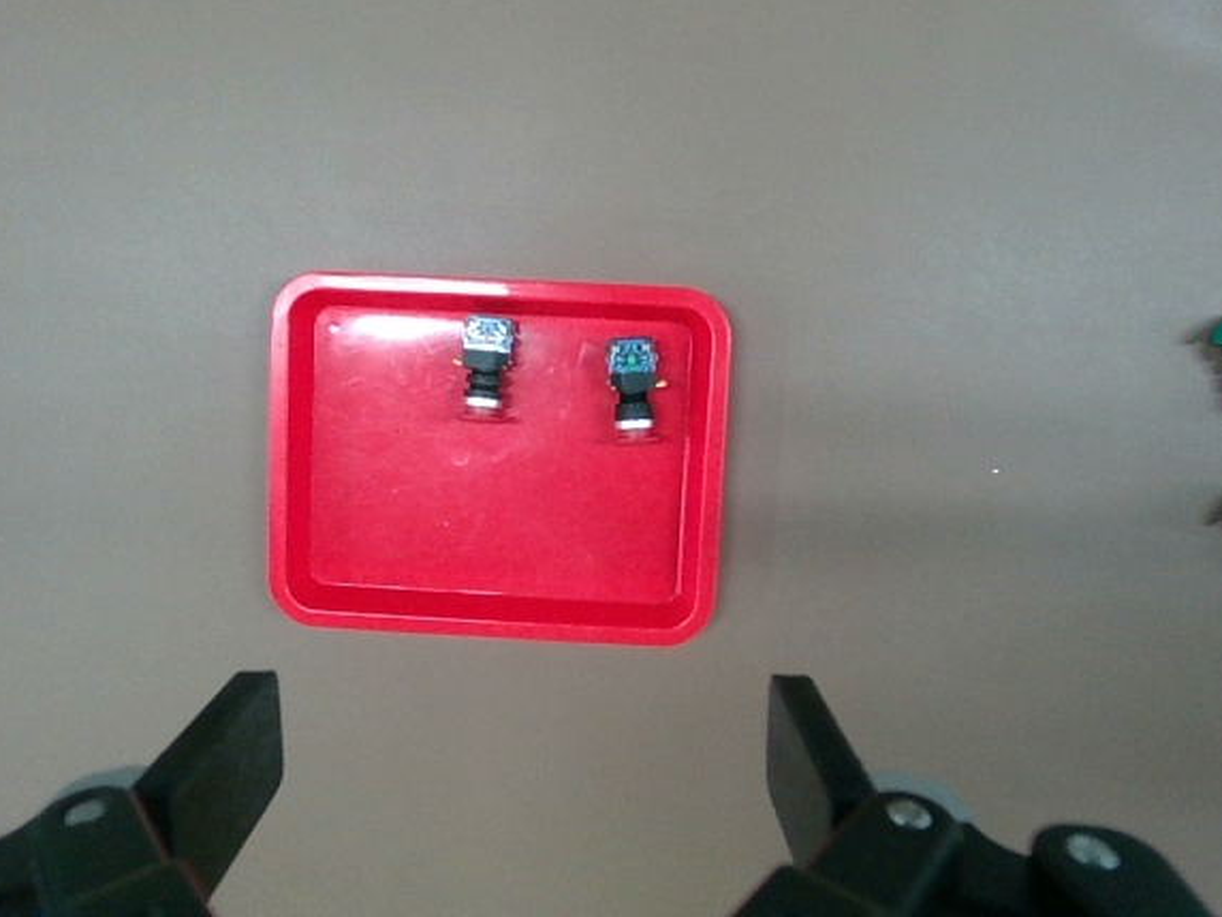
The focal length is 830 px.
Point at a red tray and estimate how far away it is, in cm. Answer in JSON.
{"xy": [535, 522], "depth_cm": 63.7}
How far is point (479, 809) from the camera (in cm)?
66.0
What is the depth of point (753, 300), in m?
0.619
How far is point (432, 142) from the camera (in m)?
0.611
